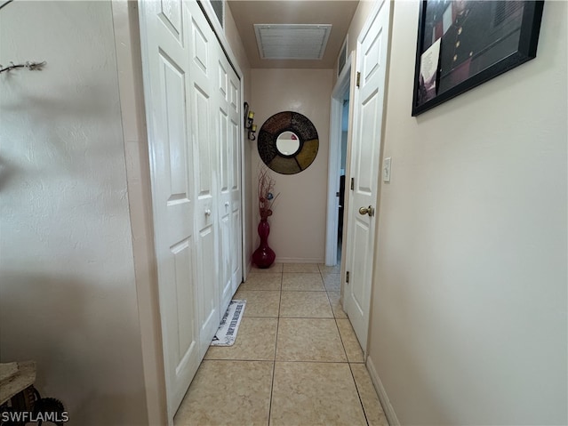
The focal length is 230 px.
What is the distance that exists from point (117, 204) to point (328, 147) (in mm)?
2428

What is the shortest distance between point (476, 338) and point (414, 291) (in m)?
0.29

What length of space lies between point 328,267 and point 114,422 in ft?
7.82

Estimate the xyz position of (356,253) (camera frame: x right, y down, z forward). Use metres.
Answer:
(0.52, 0.29, 1.63)

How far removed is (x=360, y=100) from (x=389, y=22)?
0.50 meters

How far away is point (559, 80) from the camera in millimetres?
401

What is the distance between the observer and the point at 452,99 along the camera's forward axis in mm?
674

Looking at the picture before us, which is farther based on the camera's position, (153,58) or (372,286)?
(372,286)

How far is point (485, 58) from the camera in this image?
54cm

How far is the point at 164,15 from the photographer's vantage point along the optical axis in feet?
2.86

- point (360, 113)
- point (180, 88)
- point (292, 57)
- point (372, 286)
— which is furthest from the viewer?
point (292, 57)

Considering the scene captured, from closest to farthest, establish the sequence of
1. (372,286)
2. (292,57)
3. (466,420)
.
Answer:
(466,420)
(372,286)
(292,57)

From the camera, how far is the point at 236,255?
2184 millimetres

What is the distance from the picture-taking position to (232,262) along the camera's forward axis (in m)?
2.04

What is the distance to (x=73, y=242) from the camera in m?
0.76

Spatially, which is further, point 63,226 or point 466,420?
point 63,226

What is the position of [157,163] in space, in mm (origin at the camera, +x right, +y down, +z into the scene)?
(-466, -184, 838)

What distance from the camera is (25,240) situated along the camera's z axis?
752mm

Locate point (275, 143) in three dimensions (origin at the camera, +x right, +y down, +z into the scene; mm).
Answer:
(-110, -854, 2799)

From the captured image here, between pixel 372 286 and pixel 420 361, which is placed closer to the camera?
pixel 420 361

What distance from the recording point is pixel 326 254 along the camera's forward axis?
2944 millimetres

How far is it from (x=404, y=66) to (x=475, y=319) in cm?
100

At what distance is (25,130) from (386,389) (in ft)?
5.75
